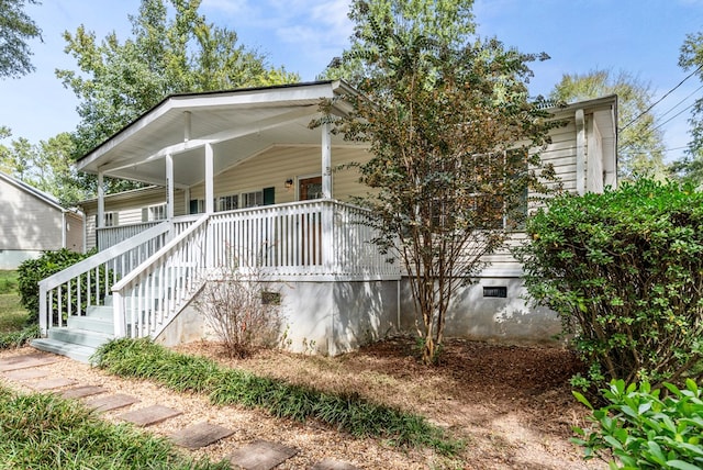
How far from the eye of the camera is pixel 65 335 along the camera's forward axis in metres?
6.20

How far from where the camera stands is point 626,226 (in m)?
3.11

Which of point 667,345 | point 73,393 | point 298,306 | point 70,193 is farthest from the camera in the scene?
point 70,193

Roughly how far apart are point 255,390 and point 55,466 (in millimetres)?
1656

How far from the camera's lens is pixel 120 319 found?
5.57 m

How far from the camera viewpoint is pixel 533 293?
12.2ft

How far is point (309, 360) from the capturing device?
5371 mm

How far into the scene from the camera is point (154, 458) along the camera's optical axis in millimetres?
2654

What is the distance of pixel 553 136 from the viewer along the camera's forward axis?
258 inches

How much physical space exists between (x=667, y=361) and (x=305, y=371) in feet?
11.6

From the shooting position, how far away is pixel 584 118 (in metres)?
6.22

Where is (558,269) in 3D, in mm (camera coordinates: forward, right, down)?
(3785, 1975, 330)

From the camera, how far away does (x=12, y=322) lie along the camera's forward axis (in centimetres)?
796

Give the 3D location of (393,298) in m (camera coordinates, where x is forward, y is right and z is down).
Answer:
(7.43, 0.79, 1.18)

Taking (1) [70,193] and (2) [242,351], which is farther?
(1) [70,193]

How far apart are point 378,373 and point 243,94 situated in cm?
487

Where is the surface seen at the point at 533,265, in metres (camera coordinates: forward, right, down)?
(4.08, 1.87, 0.31)

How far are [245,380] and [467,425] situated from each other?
2.22 metres

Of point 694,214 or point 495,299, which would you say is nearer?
point 694,214

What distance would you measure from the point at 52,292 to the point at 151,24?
1924 cm

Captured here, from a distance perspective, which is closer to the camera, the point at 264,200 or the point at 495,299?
the point at 495,299

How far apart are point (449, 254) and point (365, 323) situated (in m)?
2.11

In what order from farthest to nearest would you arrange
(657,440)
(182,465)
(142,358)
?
(142,358)
(182,465)
(657,440)
